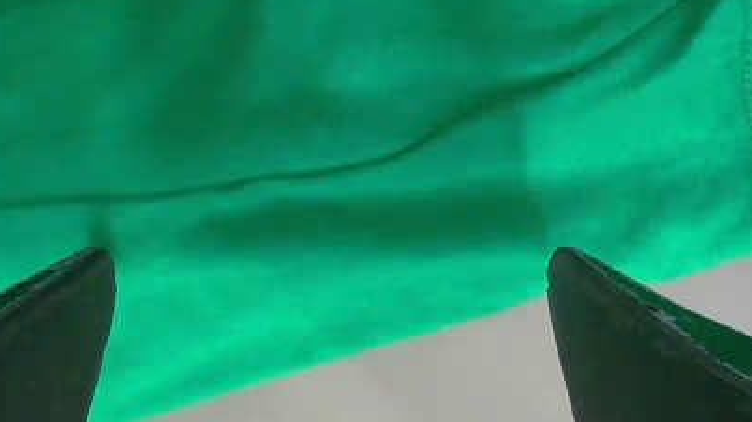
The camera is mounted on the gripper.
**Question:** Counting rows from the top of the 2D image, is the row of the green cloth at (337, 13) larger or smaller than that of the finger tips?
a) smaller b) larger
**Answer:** a)

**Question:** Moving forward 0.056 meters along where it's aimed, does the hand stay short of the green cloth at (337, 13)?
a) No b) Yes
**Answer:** a)

